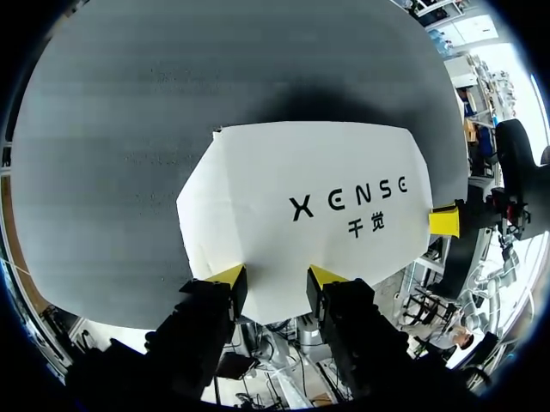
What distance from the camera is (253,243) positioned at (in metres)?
0.110

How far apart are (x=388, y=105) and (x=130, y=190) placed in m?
0.320

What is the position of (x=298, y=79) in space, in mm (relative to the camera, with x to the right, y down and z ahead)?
(22, -125, 154)

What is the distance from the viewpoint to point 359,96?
0.175 m

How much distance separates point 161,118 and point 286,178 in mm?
124

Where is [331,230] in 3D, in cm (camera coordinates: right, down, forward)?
(4.0, 2.1, 12.7)

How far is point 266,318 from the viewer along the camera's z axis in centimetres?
11.6

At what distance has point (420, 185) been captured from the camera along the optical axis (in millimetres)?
160

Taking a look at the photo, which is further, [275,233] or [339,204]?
[339,204]

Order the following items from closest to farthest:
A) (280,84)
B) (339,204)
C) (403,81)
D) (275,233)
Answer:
1. (275,233)
2. (339,204)
3. (280,84)
4. (403,81)

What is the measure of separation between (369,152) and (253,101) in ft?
0.366

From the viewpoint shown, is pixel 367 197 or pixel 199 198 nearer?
pixel 199 198

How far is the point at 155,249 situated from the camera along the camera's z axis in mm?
139

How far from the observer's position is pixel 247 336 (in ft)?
2.747

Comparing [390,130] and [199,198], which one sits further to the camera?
[390,130]

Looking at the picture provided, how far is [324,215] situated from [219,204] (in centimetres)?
7.3

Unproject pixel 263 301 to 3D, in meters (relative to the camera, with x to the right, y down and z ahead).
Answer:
(-0.009, 0.070, 0.113)

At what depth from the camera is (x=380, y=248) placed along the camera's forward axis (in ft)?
0.463

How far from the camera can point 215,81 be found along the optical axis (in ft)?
0.440

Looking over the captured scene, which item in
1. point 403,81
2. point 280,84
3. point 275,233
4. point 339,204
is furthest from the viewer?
point 403,81

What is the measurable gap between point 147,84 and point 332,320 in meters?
0.229

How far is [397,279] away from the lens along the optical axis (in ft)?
4.637

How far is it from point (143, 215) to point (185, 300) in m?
0.103
